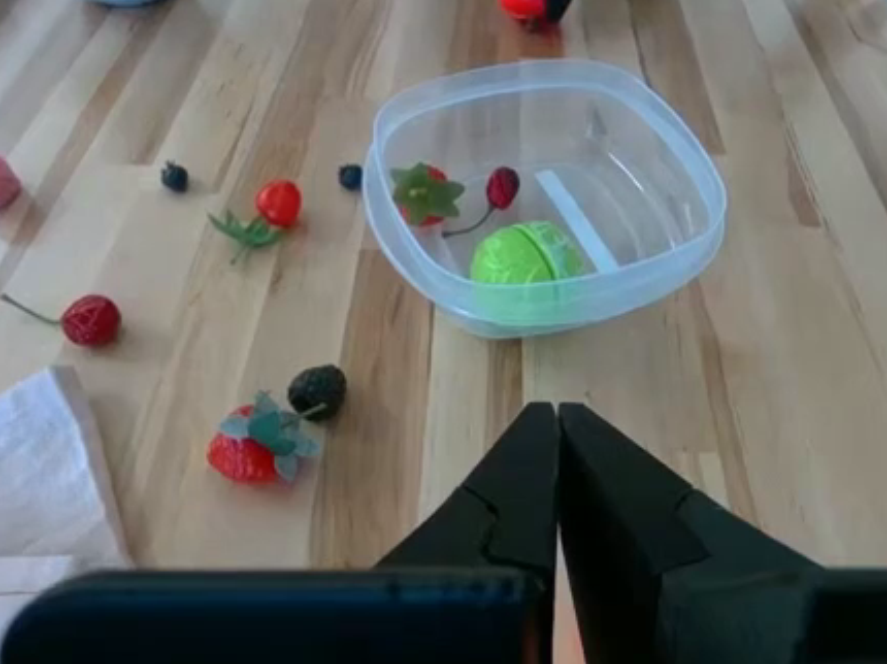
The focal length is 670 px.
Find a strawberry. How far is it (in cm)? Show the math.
Location: (254, 446)
Opposite edges: (218, 429), (317, 451)
Size in pixels = sqrt((317 - 218)^2 + (451 - 429)^2) = 101 px
True size ≈ 4.1 cm
Distance = focal length * true size / size in pixels = 670 * 4.1 / 101 = 27.2 cm
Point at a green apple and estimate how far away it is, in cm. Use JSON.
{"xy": [520, 264], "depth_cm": 30.0}
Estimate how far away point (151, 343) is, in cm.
32.5
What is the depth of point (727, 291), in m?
0.358
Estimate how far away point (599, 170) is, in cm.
41.5
